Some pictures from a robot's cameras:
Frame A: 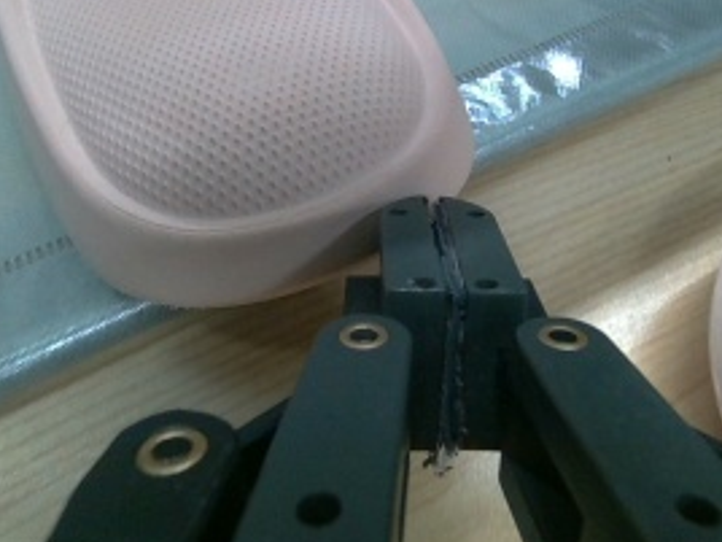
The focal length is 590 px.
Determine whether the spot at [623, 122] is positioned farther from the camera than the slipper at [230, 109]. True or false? True.
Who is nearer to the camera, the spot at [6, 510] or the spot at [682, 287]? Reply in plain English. The spot at [6, 510].
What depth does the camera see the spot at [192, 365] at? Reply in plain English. I'd say 12.3 centimetres.
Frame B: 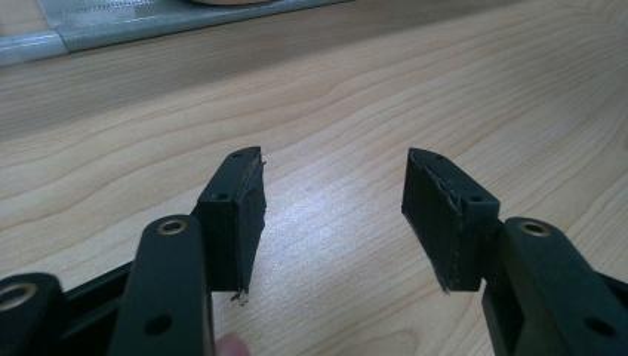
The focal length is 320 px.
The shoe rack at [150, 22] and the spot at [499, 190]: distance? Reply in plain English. Estimated: 21.5 centimetres.
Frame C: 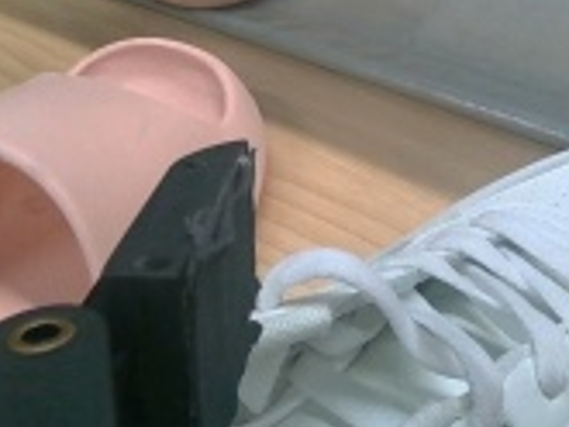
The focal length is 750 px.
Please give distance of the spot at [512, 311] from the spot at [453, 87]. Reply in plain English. Just about 19.4 centimetres.
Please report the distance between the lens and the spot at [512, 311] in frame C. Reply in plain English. It's roughly 15.4 centimetres from the lens.
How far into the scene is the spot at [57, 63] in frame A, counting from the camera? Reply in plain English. Estimated at 11.6 centimetres.
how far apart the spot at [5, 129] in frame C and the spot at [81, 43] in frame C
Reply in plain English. About 19.8 centimetres.
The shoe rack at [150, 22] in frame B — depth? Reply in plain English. About 17.7 centimetres from the camera.
